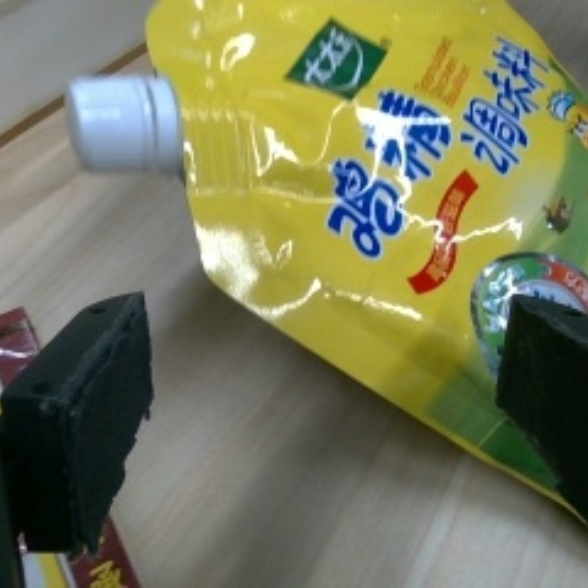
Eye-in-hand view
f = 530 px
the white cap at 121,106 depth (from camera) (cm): 11
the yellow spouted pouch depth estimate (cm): 14
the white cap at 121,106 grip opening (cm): 2
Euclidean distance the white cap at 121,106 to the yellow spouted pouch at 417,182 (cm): 7
